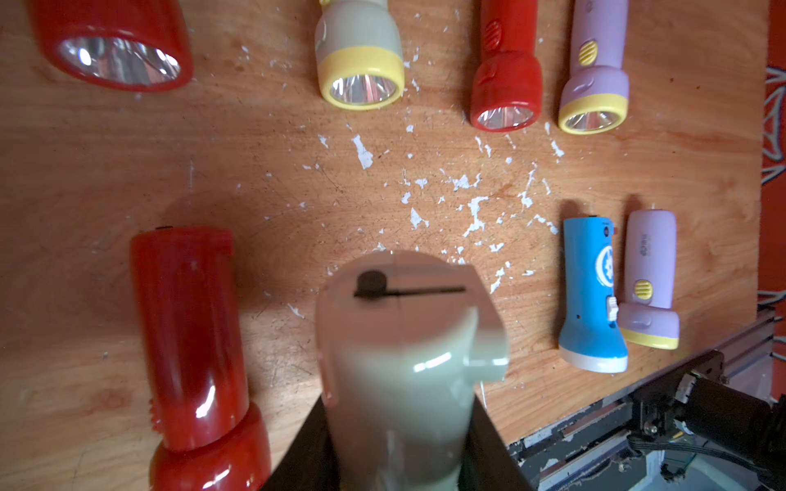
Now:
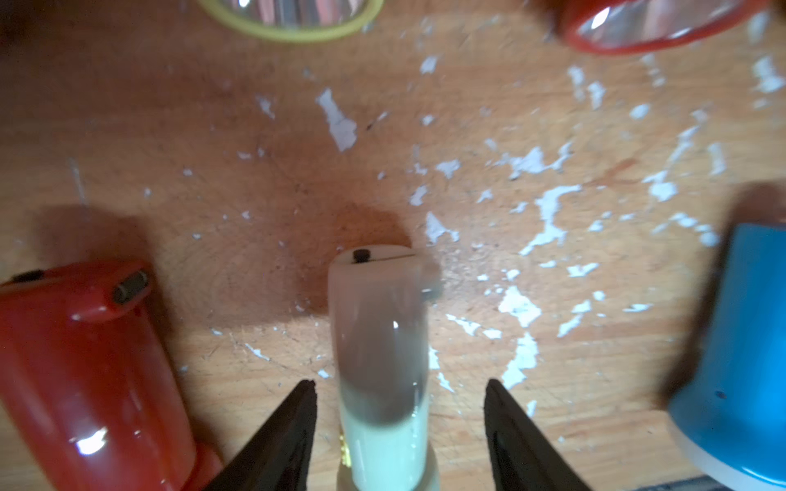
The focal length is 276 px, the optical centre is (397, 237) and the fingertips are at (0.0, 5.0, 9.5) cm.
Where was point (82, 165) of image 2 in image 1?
[197, 165]
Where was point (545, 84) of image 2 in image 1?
[465, 143]
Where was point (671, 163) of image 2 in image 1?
[527, 187]
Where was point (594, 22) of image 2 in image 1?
[483, 117]
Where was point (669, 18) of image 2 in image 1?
[512, 119]
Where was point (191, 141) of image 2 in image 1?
[275, 156]
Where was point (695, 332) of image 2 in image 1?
[560, 289]
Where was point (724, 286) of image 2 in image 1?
[566, 256]
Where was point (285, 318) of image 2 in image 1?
[319, 281]
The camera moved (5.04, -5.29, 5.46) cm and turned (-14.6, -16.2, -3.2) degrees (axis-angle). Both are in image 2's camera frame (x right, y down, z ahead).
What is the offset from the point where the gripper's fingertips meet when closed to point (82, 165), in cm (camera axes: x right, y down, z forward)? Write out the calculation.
In image 1: (197, 165)
Lens distortion: small
With the camera's turn undone = (197, 165) rotated by (14.6, 16.2, 3.2) degrees = (291, 91)
Parallax in x = 291 - 82 = 209 px
Pixels from centre = 291 - 397 = -106 px
Depth = (focal length * move right - pixels from centre * move ahead) / parallax = (276 * 5.04 - (-106) * 5.46) / 209 = (1391.04 - (-578.76)) / 209 = 1969.8 / 209 = 9.4 cm
Right of the camera ~ -10.9 cm
Down from the camera ~ -2.3 cm
From the fingertips = (right, down, depth) - fingertips = (-10.9, -2.3, 9.4) - (0.0, 5.0, 9.5) = (-10.9, -7.3, -0.1) cm
Between the fingers? no
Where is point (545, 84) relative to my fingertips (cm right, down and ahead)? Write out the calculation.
In image 1: (465, 143)
Lens distortion: small, but non-square pixels can throw off triangulation
Depth by eye ~ 10.4 cm
Right of the camera ~ 5.6 cm
Down from the camera ~ -5.4 cm
From the fingertips = (right, down, depth) - fingertips = (5.6, -5.4, 10.4) - (0.0, 5.0, 9.5) = (5.6, -10.4, 0.9) cm
Between the fingers? no
